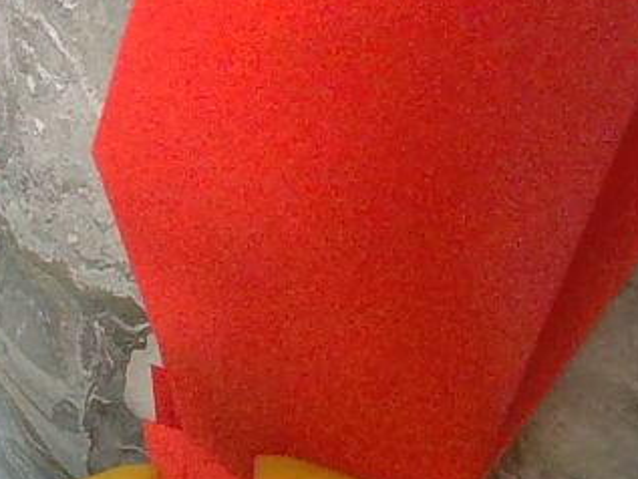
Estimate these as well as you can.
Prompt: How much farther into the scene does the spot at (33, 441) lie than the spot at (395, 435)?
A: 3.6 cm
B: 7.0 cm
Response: B

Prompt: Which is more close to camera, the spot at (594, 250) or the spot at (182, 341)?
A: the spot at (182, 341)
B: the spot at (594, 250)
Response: B

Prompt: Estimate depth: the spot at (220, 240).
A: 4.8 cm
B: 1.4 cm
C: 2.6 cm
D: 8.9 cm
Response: D

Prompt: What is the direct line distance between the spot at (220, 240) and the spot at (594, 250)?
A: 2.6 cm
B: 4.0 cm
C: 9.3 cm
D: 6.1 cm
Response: B

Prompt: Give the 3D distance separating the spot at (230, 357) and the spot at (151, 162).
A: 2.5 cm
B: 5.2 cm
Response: A

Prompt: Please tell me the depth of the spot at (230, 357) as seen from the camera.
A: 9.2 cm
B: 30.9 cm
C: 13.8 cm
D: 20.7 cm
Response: A

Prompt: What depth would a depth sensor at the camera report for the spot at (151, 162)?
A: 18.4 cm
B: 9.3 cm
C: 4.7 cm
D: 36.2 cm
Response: B

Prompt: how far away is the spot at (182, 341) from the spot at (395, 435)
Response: 3.0 cm.

